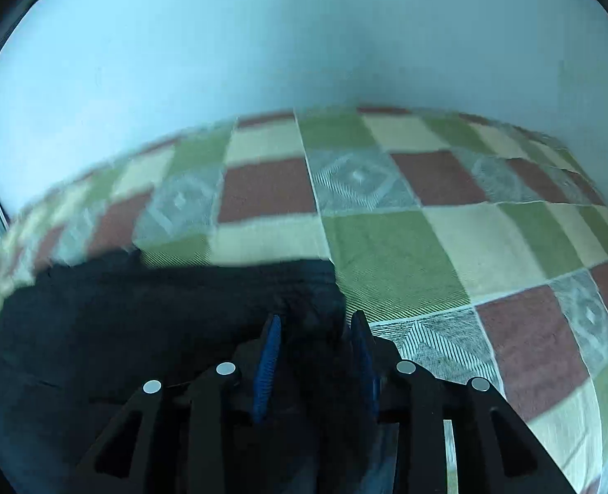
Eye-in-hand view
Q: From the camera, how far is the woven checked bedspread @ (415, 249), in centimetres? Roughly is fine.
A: The camera is 19 cm from the woven checked bedspread @ (415, 249).
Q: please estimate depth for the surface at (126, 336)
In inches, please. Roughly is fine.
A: I'd say 6 in.
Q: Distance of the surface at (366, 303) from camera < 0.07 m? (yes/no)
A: no
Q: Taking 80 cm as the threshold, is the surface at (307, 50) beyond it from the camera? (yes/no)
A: no
